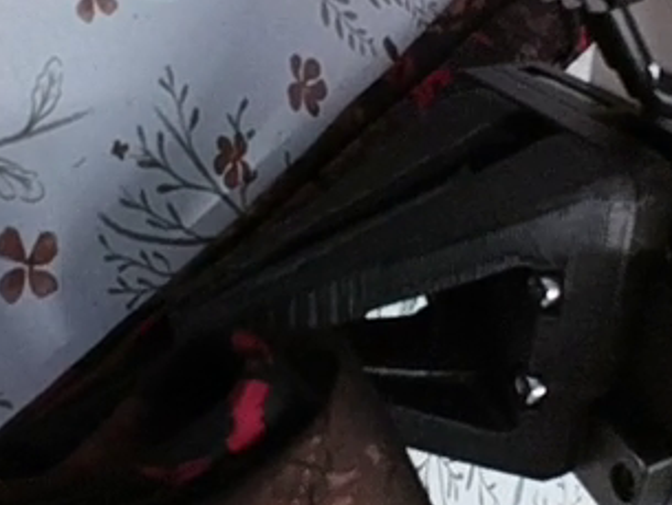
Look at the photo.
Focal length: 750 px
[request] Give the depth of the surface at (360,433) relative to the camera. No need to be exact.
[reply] ~10 centimeters
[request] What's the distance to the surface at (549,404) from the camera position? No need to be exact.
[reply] ~13 centimeters
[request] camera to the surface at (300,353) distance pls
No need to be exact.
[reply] ~11 centimeters
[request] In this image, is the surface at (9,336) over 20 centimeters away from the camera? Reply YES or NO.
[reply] NO
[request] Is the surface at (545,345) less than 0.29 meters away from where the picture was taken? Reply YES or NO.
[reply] YES
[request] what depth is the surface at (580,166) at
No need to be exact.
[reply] ~12 centimeters
